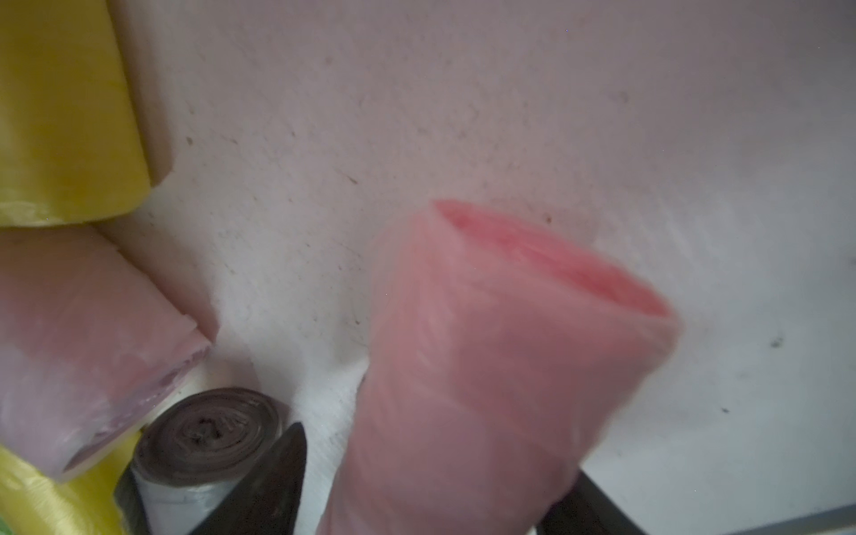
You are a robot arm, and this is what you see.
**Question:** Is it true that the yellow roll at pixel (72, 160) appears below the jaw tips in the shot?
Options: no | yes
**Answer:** no

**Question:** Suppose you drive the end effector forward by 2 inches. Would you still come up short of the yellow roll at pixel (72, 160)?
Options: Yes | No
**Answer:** No

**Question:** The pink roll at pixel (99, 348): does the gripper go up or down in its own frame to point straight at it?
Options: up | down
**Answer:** up

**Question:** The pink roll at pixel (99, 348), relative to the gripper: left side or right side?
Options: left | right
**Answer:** left

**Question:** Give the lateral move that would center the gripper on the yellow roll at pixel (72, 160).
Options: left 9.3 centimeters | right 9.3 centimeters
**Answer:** left 9.3 centimeters

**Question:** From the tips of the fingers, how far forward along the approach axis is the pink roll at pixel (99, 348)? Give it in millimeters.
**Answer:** 11 millimeters.

